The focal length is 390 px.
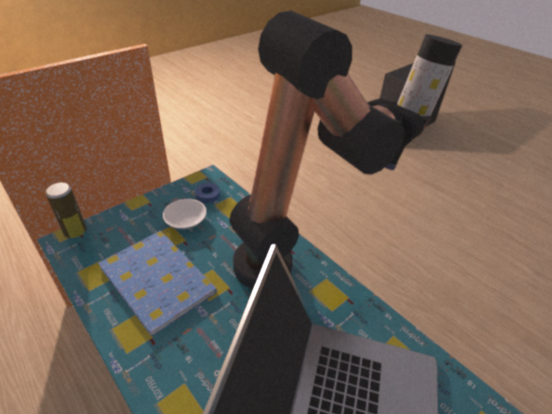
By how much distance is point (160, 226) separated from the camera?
97.0 centimetres

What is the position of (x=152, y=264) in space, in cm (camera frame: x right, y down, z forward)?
(-27.4, 12.8, 85.7)

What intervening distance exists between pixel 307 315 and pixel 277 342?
0.134 meters

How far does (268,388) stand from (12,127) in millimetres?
1013

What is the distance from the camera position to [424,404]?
2.166 ft

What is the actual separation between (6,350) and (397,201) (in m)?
1.894

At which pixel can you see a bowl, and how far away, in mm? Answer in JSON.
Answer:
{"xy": [185, 214], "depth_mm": 1001}

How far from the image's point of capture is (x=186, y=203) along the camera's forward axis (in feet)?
3.322

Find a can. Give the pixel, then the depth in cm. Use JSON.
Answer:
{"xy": [66, 210], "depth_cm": 86.7}

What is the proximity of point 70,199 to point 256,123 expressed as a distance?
1988 millimetres

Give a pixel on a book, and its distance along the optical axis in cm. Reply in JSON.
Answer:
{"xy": [156, 281], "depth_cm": 82.4}

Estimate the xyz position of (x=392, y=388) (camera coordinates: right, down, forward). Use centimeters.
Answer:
(20.1, 31.4, 67.8)

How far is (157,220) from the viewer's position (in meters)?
0.985

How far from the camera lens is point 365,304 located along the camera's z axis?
819mm

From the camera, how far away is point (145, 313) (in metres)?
0.765

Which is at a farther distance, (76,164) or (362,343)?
(76,164)

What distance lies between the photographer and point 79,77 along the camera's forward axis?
112.7cm

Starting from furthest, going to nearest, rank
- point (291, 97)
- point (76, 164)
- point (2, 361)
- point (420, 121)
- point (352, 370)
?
point (2, 361), point (76, 164), point (420, 121), point (352, 370), point (291, 97)

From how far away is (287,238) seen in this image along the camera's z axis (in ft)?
2.531
